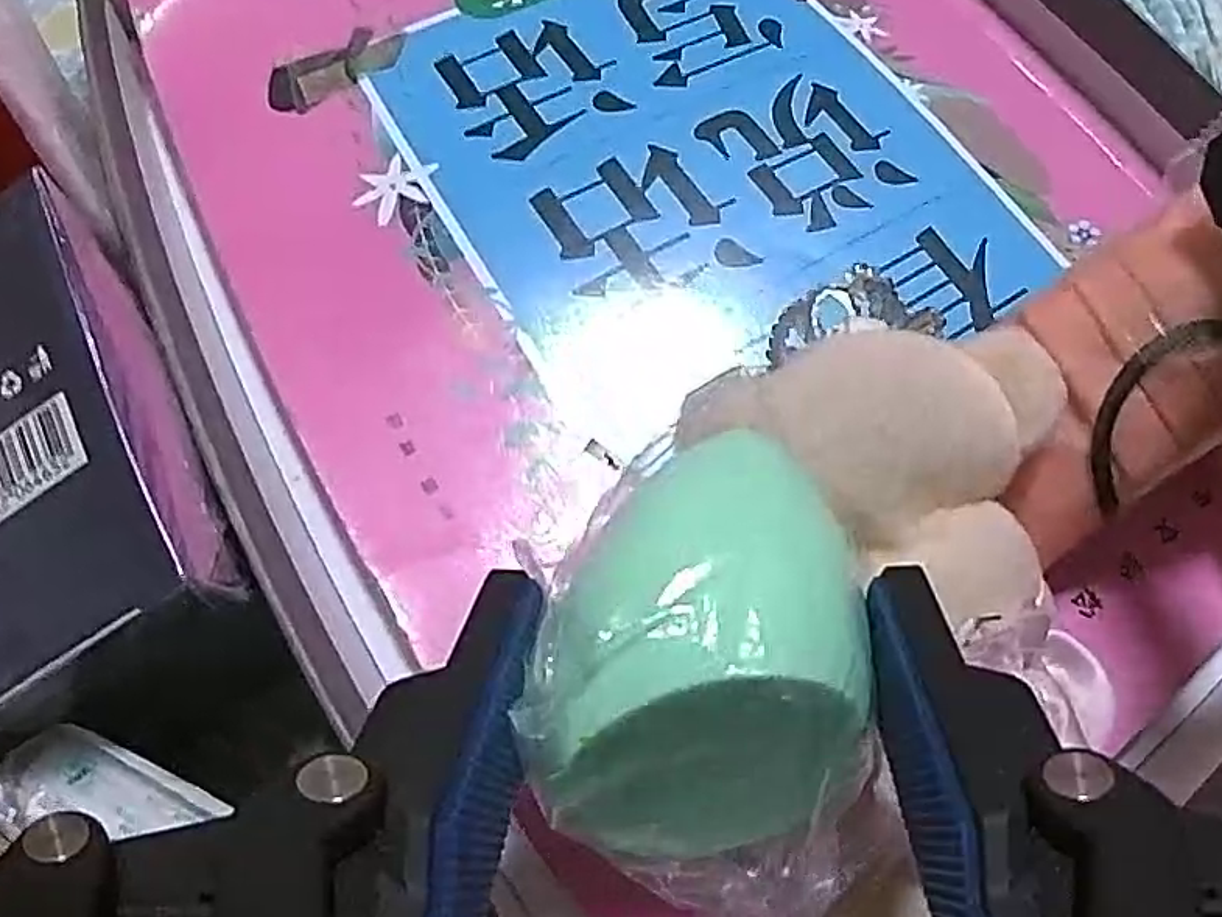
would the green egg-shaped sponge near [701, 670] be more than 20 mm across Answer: yes
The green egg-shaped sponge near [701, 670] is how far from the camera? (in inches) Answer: Maybe 3.7 in.
